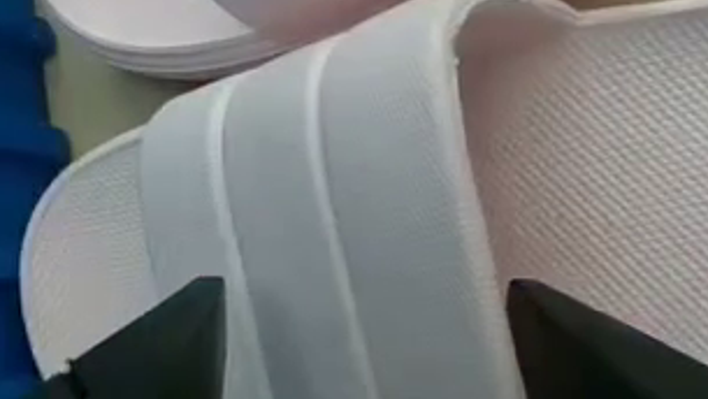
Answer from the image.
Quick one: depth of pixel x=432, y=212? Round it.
About 9 centimeters.
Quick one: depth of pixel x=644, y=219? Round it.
About 13 centimeters.
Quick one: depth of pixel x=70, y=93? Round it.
About 20 centimeters.
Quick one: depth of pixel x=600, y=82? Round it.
About 14 centimeters.
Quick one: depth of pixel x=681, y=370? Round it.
About 8 centimeters.
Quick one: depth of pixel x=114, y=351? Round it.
About 8 centimeters.
